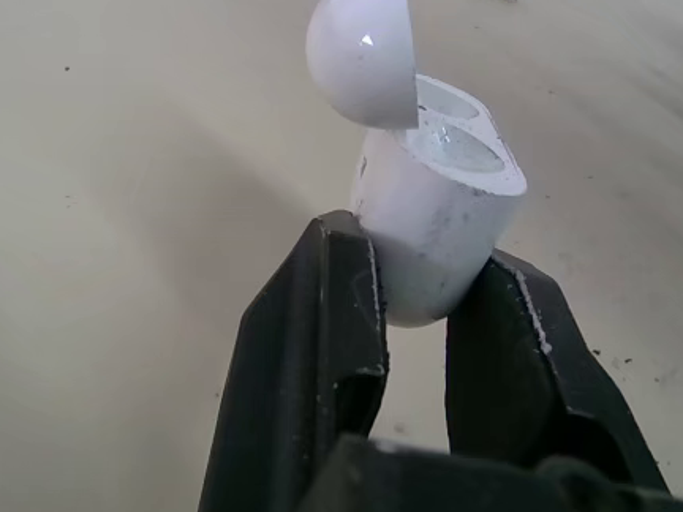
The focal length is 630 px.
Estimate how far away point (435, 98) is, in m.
0.10
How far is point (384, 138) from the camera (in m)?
0.08
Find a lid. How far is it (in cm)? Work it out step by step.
Pixel: (361, 56)
Opposite edges: (307, 49), (411, 39)
Size in pixels = √((411 - 307)² + (49 - 39)²) = 104 px
True size ≈ 1.2 cm
Distance = focal length · true size / size in pixels = 630 · 1.2 / 104 = 7.3 cm
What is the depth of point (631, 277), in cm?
19.2
